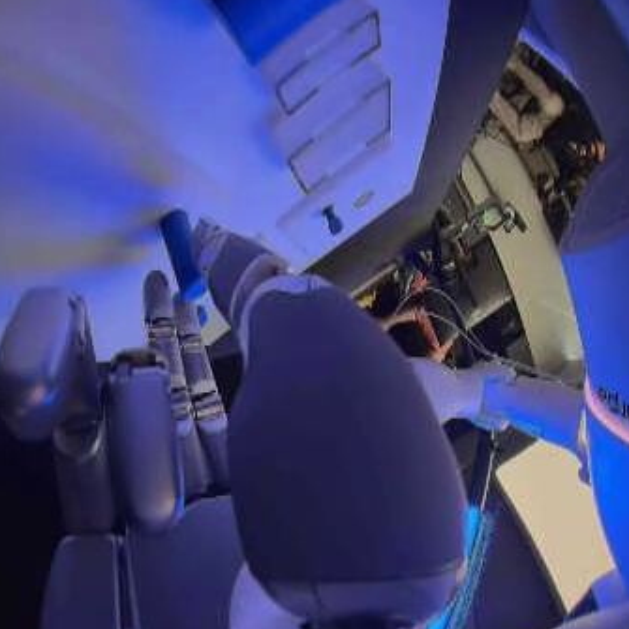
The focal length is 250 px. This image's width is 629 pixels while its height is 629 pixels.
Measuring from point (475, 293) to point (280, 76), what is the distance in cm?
145.2

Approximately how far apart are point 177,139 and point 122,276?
0.301ft

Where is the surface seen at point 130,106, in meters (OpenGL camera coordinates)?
(-0.065, 0.068, -0.068)

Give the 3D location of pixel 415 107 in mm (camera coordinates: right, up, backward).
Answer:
(89, 135, -182)

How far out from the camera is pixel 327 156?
0.15 m

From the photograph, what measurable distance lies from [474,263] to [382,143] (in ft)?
4.49

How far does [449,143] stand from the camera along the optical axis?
0.28 m

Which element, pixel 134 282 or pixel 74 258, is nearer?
pixel 74 258

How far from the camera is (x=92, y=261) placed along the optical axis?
0.357ft

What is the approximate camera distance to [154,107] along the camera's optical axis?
7.7 centimetres

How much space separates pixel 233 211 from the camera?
6.57 inches

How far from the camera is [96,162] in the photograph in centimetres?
7.3

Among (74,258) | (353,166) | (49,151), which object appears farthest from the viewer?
(353,166)

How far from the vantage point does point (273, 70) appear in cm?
9.5

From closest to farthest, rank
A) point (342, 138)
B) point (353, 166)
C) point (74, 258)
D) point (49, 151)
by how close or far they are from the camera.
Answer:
point (49, 151), point (74, 258), point (342, 138), point (353, 166)

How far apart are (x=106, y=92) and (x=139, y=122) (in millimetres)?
19

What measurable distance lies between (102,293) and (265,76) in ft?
0.50

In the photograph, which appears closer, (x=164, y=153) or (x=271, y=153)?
(x=164, y=153)

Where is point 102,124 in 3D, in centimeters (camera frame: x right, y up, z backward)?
(-7.7, 6.3, -6.5)

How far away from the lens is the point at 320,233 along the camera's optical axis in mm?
278

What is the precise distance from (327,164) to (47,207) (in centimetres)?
15.6

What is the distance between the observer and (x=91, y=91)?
0.05 m

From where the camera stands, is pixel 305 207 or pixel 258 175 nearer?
pixel 258 175
